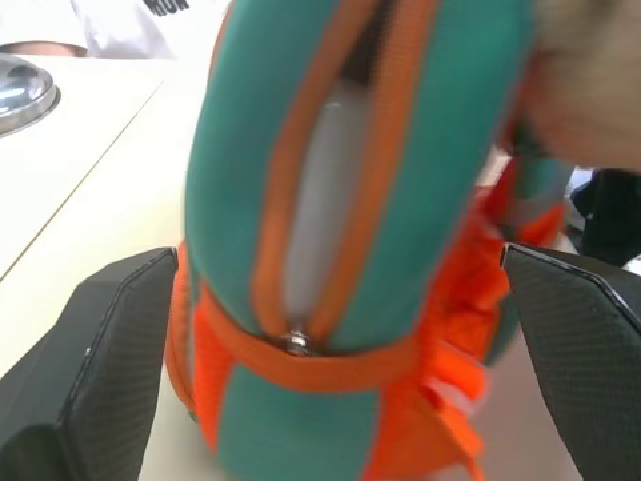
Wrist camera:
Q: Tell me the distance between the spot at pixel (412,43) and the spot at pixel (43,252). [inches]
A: 13.5 inches
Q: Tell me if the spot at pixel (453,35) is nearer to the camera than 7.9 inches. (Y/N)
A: Y
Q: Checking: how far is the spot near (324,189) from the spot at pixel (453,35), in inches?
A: 1.7 inches
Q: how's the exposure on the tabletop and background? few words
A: bright, washed out in places
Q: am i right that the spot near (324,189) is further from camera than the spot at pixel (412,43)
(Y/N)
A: Y
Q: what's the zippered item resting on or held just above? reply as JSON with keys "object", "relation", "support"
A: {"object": "zippered item", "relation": "on or just above", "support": "light-colored tabletop"}
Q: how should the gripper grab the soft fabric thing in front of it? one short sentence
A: Close gently around its sides, since the fabric may squash, and avoid snagging the zipper or the loose flaps.
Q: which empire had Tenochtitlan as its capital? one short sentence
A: Tenochtitlan was the capital of the Aztec Empire.
